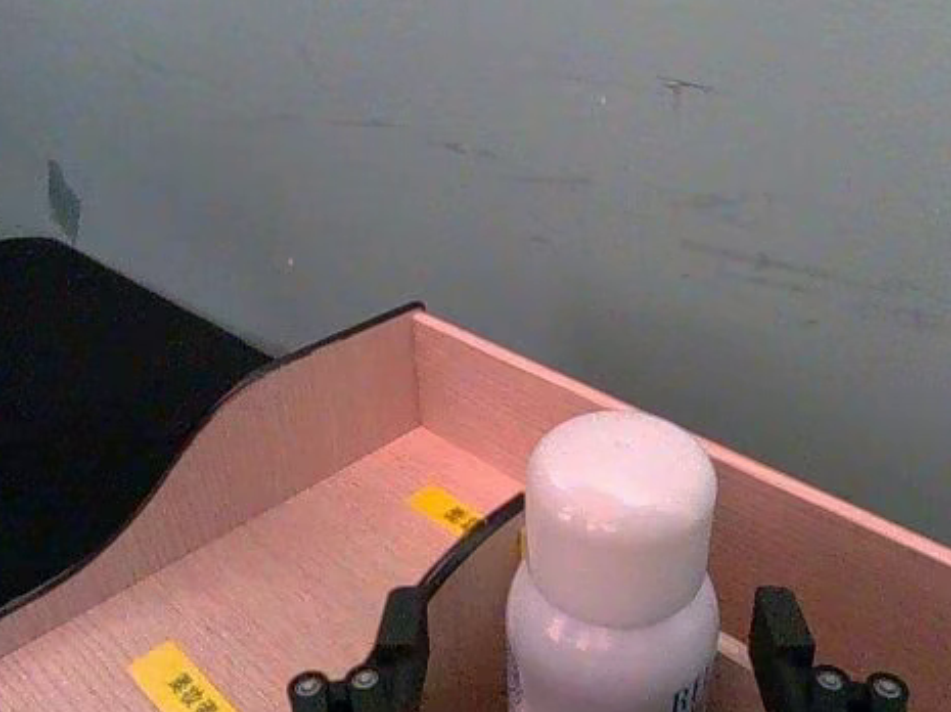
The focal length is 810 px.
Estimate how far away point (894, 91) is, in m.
0.250
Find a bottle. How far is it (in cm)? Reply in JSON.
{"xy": [610, 616], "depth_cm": 14.6}
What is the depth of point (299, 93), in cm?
43.6
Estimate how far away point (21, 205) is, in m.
0.774
